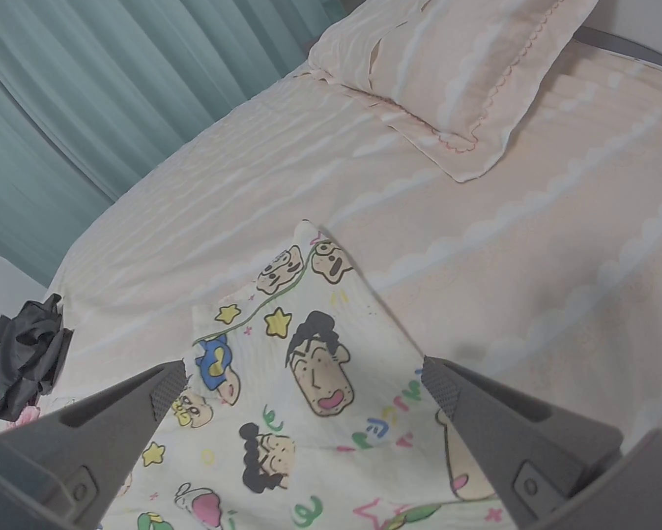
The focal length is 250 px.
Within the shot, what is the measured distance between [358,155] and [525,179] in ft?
0.551

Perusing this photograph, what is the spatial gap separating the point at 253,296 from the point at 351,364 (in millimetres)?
102

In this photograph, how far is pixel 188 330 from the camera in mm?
223

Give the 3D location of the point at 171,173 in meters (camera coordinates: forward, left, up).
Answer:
(0.664, 0.496, 0.282)

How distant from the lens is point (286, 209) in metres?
0.266

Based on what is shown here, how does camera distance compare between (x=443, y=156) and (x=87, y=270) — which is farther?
(x=87, y=270)

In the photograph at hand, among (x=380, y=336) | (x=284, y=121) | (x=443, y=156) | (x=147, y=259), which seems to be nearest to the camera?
(x=380, y=336)

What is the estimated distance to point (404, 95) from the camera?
248 millimetres

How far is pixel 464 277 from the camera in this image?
0.509 ft

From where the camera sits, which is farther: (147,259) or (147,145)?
(147,145)

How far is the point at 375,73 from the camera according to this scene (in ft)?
0.931

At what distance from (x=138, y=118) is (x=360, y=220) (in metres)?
1.433

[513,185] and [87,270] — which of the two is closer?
[513,185]

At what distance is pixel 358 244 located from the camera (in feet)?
0.658

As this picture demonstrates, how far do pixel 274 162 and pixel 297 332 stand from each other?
276mm

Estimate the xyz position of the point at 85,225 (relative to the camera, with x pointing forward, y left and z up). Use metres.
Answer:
(1.260, 1.701, 0.235)

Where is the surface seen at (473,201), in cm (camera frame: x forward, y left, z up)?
(18.2, -11.1, 4.7)

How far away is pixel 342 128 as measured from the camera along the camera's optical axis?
319mm

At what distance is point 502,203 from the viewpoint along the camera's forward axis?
171 mm

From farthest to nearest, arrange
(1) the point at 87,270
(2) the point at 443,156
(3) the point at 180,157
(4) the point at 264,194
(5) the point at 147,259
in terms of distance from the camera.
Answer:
(3) the point at 180,157, (1) the point at 87,270, (5) the point at 147,259, (4) the point at 264,194, (2) the point at 443,156

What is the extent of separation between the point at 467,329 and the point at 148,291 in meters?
0.372

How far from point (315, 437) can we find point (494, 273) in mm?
140

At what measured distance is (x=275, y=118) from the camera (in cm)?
48.7
